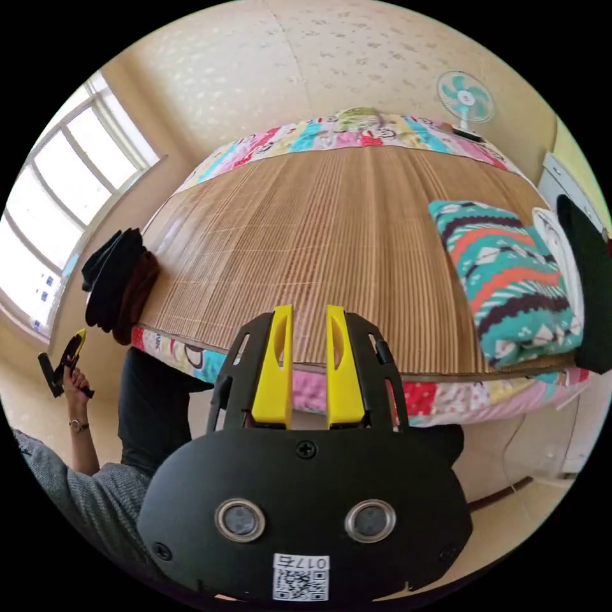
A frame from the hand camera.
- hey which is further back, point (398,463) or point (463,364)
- Given point (398,463) and point (463,364), the farther one from the lens is point (463,364).
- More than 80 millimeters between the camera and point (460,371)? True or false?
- true
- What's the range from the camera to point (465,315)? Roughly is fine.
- Point (465,315) lies at roughly 225 millimeters from the camera.
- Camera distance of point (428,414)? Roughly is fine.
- Point (428,414) sits 200 millimeters from the camera.
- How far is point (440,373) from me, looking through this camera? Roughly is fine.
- The depth of point (440,373) is 207 millimeters.
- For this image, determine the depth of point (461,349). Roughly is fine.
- Point (461,349) is at a depth of 210 millimeters.
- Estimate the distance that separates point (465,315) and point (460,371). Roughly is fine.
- The distance of point (465,315) from point (460,371) is about 92 millimeters.
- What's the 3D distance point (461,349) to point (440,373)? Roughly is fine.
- Taking depth into account, point (461,349) and point (440,373) are 54 millimeters apart.
